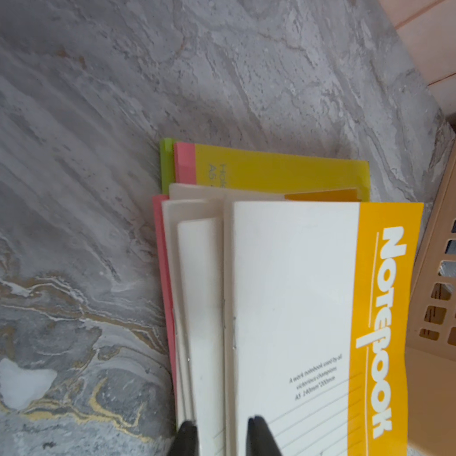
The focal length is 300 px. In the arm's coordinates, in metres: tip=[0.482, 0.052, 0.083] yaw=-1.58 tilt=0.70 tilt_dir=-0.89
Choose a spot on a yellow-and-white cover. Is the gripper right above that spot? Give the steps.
Yellow-and-white cover: pixel (320, 259)
Spot straight below the gripper: (175, 384)
Offset right in the picture ≈ 0.066 m
Offset up in the picture ≈ 0.050 m
Picture right, in the arm's axes = (cos(yaw), sin(yaw)) = (cos(-1.58), sin(-1.58)) = (-0.009, -1.000)
Picture up, in the arm's axes = (-sin(yaw), cos(yaw)) = (1.000, -0.009)
Move = offset right × picture right + offset up × picture up = 0.066 × (-0.009, -1.000) + 0.050 × (1.000, -0.009) = (0.049, -0.066) m
Goal = tip + move = (0.482, 0.052) + (0.049, -0.066) = (0.531, -0.014) m
Length of the move = √(0.049² + (-0.066)²) = 0.082 m
Lined up (within 0.02 m)? 0.082 ≥ 0.02, so no
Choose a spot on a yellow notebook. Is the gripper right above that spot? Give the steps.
Yellow notebook: pixel (205, 164)
Spot straight below the gripper: (175, 384)
Offset right in the picture ≈ 0.022 m
Offset up in the picture ≈ 0.093 m
Picture right, in the arm's axes = (cos(yaw), sin(yaw)) = (cos(-1.58), sin(-1.58)) = (-0.009, -1.000)
Picture up, in the arm's axes = (-sin(yaw), cos(yaw)) = (1.000, -0.009)
Move = offset right × picture right + offset up × picture up = 0.022 × (-0.009, -1.000) + 0.093 × (1.000, -0.009) = (0.093, -0.023) m
Goal = tip + move = (0.482, 0.052) + (0.093, -0.023) = (0.575, 0.029) m
Length of the move = √(0.093² + (-0.023)²) = 0.096 m
Lined up (within 0.02 m)? 0.096 ≥ 0.02, so no
